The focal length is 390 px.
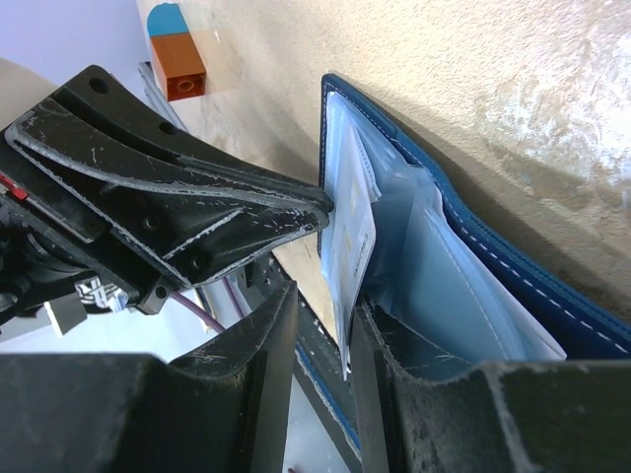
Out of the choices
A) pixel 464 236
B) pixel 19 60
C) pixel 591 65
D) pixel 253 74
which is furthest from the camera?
pixel 19 60

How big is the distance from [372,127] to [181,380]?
110mm

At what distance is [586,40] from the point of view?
77 mm

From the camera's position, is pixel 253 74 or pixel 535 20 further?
pixel 253 74

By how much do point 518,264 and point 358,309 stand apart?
0.142ft

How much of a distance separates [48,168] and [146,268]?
0.062m

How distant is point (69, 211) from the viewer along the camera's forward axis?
155 millimetres

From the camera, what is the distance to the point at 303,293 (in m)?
0.283

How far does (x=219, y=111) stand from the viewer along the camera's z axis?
31.0 centimetres

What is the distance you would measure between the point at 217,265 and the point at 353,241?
0.274 feet

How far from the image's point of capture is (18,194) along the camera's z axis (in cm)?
15.1

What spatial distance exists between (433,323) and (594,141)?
6.4 cm

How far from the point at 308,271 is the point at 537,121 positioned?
0.601ft

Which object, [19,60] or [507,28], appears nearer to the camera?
[507,28]

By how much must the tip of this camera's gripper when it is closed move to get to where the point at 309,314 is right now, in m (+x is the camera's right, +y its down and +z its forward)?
(-0.009, 0.034, 0.130)

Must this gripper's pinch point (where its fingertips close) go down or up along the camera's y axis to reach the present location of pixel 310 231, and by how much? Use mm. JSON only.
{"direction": "up", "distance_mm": 23}

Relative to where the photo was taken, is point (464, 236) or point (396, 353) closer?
point (396, 353)

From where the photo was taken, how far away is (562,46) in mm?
81

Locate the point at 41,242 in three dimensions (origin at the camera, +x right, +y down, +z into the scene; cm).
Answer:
(-14.3, 0.0, 19.5)

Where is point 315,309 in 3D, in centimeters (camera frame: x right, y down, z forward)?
(-0.6, 4.7, 27.3)

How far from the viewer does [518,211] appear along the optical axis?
104 millimetres

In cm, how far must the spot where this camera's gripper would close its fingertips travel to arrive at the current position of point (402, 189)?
5.3

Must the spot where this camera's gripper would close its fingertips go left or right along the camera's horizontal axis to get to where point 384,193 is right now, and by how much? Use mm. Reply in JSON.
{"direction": "right", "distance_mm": 20}

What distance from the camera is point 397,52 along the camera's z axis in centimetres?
12.2

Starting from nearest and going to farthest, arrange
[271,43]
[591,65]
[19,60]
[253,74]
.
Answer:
[591,65]
[271,43]
[253,74]
[19,60]

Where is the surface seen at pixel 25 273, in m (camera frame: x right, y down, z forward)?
(-0.174, 0.018, 0.223)

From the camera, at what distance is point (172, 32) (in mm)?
303
